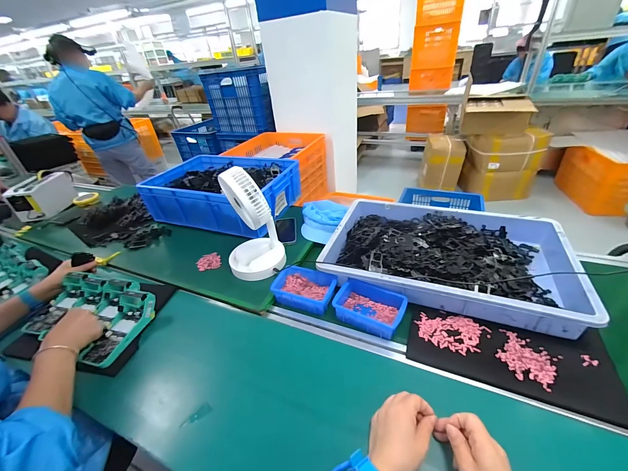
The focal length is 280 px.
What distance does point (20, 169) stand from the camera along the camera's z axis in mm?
1472

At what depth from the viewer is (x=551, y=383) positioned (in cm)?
47.4

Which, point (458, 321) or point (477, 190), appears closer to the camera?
point (458, 321)

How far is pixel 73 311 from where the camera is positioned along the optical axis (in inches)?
21.26

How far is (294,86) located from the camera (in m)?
1.727

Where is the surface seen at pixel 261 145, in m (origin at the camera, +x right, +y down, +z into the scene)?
(-0.333, -0.571, 1.748)

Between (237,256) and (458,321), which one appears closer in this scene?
(458,321)

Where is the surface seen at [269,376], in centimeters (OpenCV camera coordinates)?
(-9.6, 30.4, 59.1)

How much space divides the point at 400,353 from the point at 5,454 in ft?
1.949

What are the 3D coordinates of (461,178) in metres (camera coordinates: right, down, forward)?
(1.331, -0.520, 2.500)

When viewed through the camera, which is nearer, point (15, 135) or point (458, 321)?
point (458, 321)

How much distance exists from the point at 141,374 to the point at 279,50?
1.661 metres

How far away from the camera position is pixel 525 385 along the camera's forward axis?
1.560 ft

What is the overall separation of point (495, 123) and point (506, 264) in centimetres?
192.2

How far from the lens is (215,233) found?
0.985 m

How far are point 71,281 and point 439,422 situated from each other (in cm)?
87.3

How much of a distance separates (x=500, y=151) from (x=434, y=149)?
497 millimetres

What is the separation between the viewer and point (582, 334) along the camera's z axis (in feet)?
1.740

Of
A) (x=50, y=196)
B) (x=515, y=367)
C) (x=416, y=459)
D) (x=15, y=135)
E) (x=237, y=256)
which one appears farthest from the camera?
(x=15, y=135)

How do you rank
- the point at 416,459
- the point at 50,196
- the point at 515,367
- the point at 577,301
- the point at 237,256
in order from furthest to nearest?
the point at 50,196 > the point at 237,256 > the point at 577,301 > the point at 515,367 > the point at 416,459

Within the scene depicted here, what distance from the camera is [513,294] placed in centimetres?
61.3

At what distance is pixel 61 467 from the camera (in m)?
0.365

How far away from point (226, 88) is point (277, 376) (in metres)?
1.693
